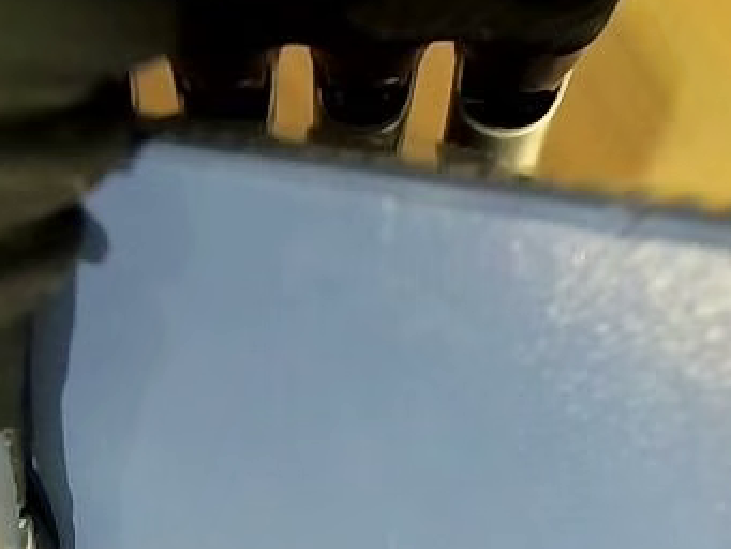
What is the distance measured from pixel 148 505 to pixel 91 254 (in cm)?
3.4

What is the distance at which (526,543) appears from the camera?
0.074 m

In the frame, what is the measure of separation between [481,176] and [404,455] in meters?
0.029

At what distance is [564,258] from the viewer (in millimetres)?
64

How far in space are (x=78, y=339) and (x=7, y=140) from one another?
0.102 ft

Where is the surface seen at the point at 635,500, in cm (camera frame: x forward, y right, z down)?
(7.1, 2.6, 2.2)

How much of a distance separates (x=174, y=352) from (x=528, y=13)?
2.13 inches

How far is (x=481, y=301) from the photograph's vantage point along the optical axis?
0.067 m

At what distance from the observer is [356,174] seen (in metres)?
0.067

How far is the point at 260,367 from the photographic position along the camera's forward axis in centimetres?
7.2

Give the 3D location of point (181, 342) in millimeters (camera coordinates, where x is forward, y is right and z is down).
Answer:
(72, -20, 7)

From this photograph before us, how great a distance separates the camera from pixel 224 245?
6.8 cm

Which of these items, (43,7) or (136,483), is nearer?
(43,7)

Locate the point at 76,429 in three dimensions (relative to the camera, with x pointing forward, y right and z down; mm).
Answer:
(79, -36, 19)

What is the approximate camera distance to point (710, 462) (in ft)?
0.227

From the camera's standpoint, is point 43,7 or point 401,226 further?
point 401,226

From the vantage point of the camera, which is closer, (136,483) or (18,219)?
(18,219)

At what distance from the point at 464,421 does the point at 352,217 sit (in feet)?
0.078

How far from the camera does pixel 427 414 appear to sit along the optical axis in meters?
0.072

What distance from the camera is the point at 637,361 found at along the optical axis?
0.067 meters

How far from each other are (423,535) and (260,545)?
2.0cm
